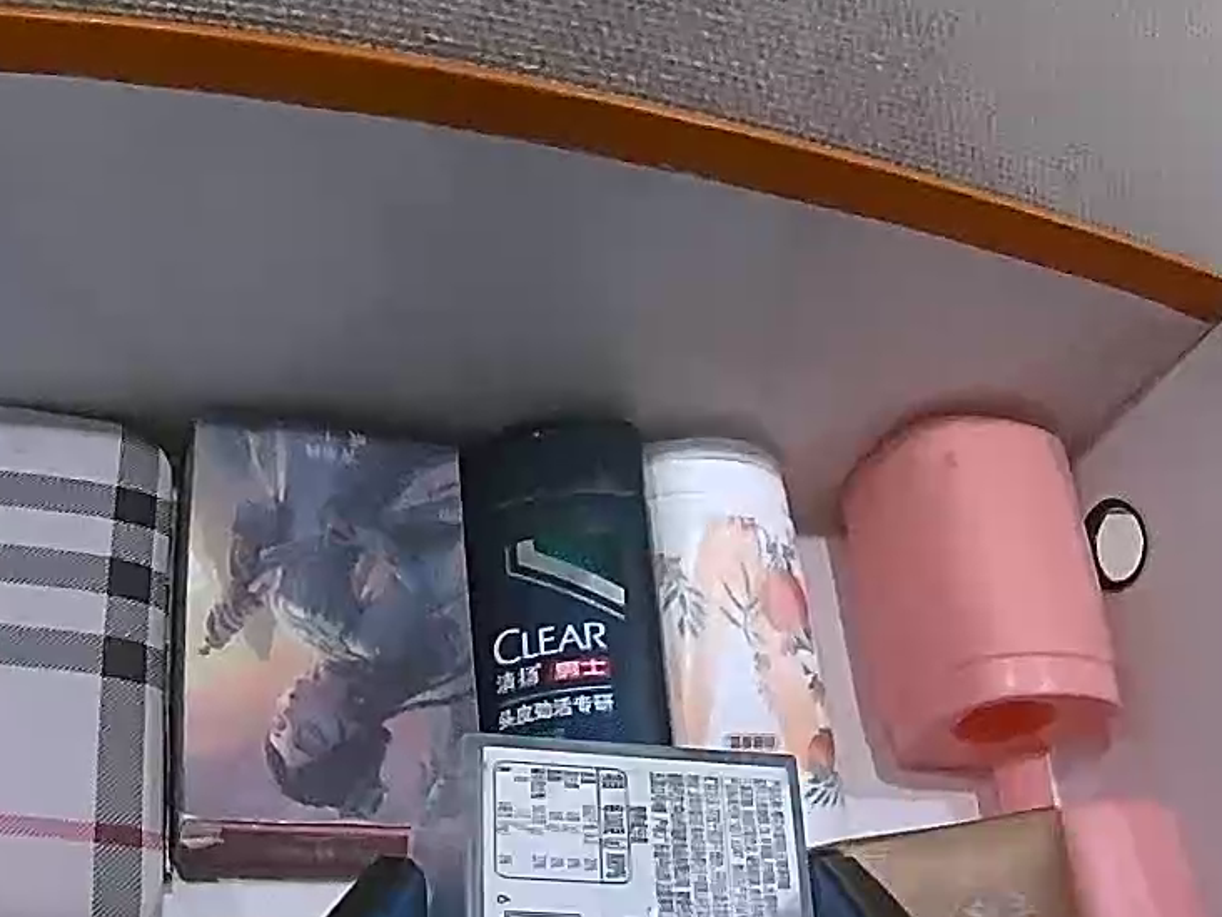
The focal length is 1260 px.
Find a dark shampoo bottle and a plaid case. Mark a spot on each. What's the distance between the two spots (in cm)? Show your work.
Dark shampoo bottle: pixel (563, 617), depth: about 24.0 cm
Plaid case: pixel (7, 640), depth: about 20.1 cm
Difference in the image plane: about 9.7 cm
Depth difference = 24.0 - 20.1 = 3.9 cm
Total distance = sqrt(difference in the image plane^2 + depth difference^2) = sqrt(9.7^2 + 3.9^2) = 10.5 cm
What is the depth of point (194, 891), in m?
0.22
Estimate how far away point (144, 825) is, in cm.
20.0
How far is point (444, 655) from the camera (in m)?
0.23
